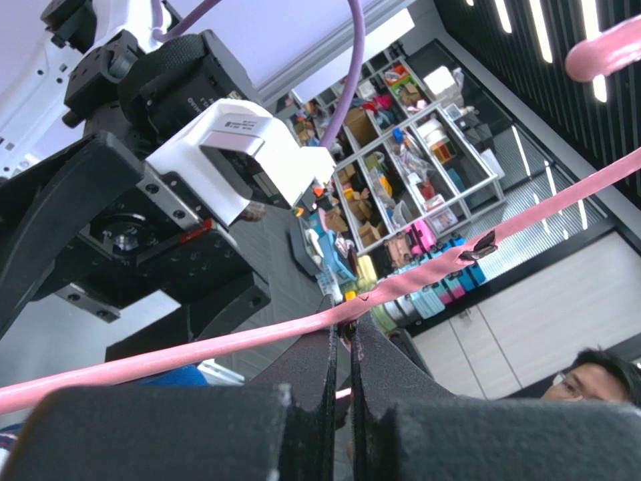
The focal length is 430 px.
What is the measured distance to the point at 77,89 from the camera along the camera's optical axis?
29.5 centimetres

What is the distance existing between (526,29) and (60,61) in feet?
14.20

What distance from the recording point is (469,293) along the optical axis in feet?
13.23

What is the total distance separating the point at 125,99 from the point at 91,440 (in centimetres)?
28.2

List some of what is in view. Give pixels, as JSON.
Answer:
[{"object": "pink hanger", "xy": [517, 215]}]

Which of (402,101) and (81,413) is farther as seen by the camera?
(402,101)

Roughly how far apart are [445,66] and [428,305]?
284.6 centimetres

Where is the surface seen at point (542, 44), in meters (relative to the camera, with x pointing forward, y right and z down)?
(3.553, 1.887, -1.666)

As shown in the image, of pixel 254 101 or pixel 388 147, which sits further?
pixel 388 147

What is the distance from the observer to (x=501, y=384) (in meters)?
3.55

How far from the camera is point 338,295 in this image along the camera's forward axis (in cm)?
419.2

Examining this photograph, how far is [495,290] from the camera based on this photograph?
3939 millimetres

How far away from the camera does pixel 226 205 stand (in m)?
0.23

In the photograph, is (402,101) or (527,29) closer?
(527,29)

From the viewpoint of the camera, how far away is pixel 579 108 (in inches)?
146.22

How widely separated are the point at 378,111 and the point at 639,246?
324.5 cm

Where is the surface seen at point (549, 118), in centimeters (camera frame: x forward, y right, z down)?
(435.6, 239.1, -127.0)

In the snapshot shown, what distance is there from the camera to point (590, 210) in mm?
3868
